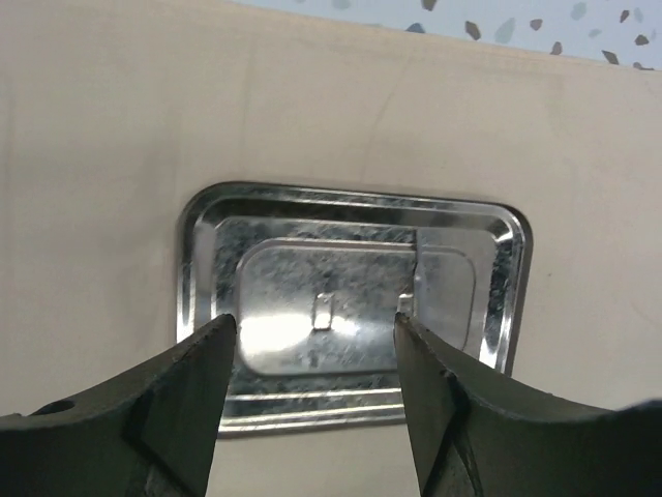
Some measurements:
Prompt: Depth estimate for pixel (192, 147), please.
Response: 22.9 centimetres

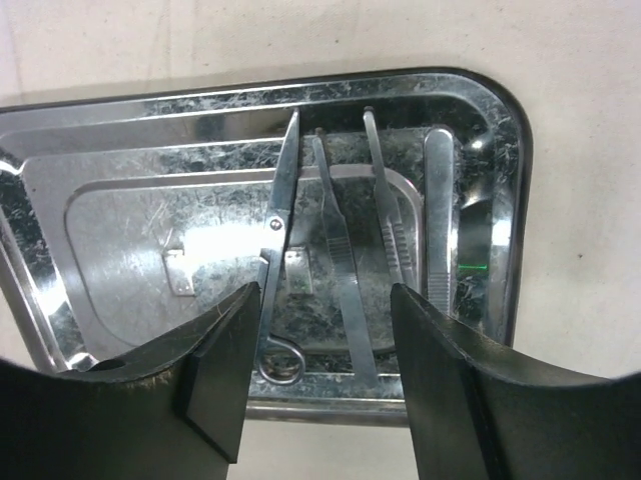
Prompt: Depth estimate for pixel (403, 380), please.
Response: 12.9 centimetres

